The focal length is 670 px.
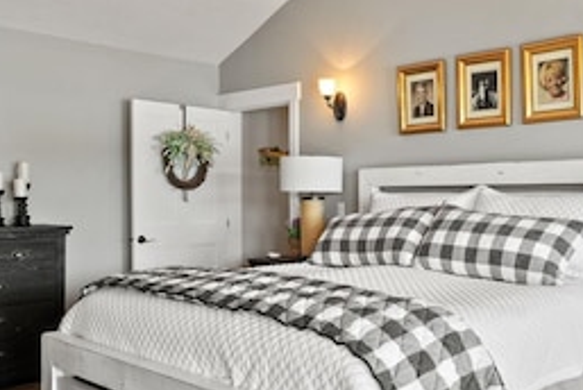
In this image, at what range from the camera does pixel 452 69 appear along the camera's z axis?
160 inches

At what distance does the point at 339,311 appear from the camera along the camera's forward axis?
2048 millimetres

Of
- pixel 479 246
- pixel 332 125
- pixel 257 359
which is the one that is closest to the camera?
pixel 257 359

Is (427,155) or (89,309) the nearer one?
(89,309)

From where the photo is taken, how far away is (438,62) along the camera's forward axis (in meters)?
4.14

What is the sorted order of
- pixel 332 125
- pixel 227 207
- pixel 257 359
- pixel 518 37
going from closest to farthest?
pixel 257 359
pixel 518 37
pixel 332 125
pixel 227 207

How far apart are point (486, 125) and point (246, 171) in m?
2.62

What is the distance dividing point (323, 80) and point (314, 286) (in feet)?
8.93

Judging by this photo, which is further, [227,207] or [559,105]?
[227,207]

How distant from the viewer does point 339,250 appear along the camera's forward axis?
12.0 feet

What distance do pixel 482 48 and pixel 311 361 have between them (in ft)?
8.62

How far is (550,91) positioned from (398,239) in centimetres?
119

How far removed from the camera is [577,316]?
252 cm

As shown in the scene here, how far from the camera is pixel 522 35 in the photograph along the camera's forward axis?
3685 millimetres

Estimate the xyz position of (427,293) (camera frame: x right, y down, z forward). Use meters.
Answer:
(0.55, 0.39, 2.63)

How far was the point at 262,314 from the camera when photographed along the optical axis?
7.31ft

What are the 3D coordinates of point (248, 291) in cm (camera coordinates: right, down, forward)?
(-13, 35, 249)

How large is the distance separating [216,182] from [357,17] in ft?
6.22

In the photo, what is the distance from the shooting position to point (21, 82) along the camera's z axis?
5042mm

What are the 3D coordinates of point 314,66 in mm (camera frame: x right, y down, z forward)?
(204, -946, 5091)

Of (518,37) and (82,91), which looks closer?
(518,37)

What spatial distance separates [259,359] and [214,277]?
82cm

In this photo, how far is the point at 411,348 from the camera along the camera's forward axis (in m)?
1.88
